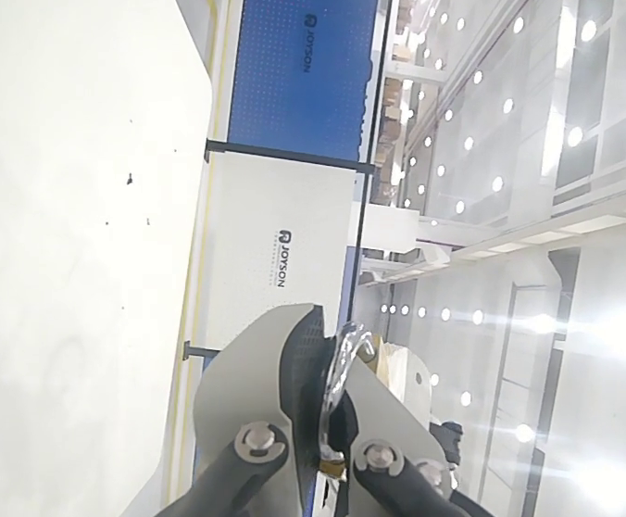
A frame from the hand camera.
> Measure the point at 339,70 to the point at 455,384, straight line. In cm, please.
My estimate is 426.1 centimetres.
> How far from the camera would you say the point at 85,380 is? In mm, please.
Approximately 392 millimetres.
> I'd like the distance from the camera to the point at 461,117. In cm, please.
Its depth is about 667.4 centimetres.
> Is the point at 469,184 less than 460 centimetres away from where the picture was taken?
no
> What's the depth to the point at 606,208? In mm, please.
The camera is 3545 millimetres from the point at 606,208.
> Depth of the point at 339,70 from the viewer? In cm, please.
Depth: 336.8 centimetres.
